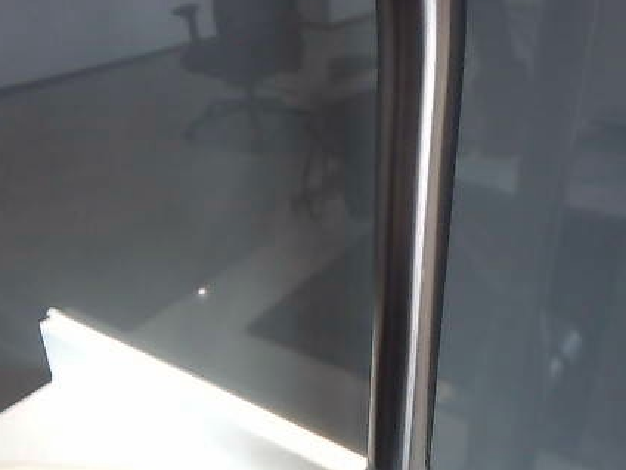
Along the viewing direction, how far away is the spot at pixel (170,362)?
[A] 0.229 m
[B] 0.458 m
[B] 0.458 m
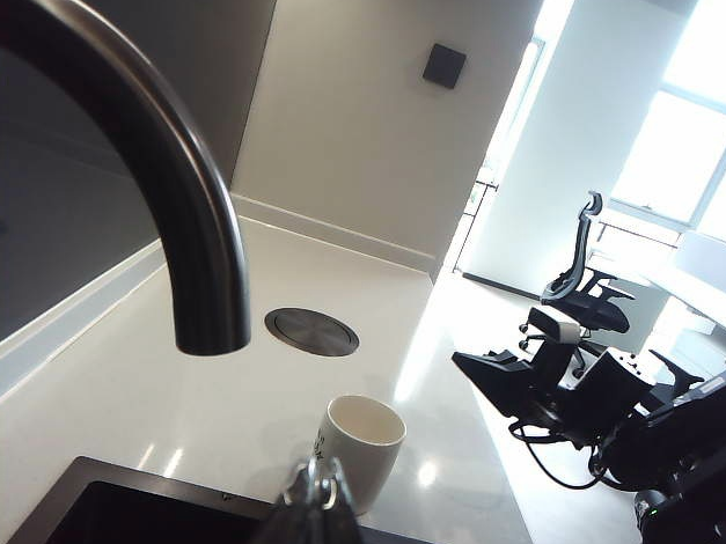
Along the viewing direction, how far away is the spot at pixel (21,376)?
[A] 0.573 m
[B] 0.382 m
[C] 0.255 m
[A] 0.573 m
